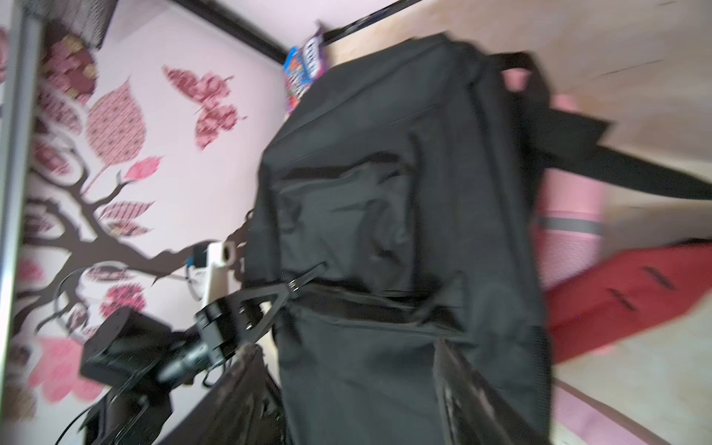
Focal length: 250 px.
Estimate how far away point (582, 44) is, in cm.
23.5
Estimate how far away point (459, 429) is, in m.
0.073
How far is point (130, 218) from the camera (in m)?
0.540
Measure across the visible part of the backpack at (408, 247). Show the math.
Actual size ~ 34.6 cm
Opposite edges: (265, 149), (549, 343)
Apparent size = sqrt((549 - 265)**2 + (343 - 149)**2) = 344 px
